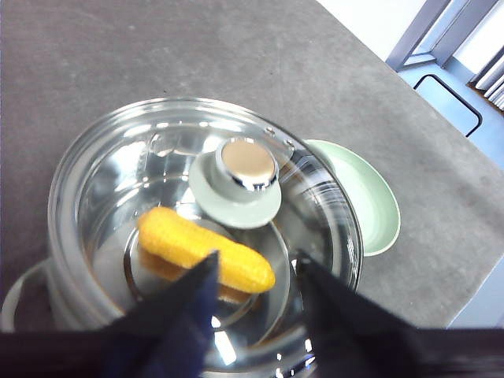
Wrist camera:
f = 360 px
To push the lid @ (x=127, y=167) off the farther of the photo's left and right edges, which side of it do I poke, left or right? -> left
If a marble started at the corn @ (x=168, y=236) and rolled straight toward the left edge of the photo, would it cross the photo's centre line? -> no
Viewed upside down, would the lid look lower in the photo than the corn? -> yes
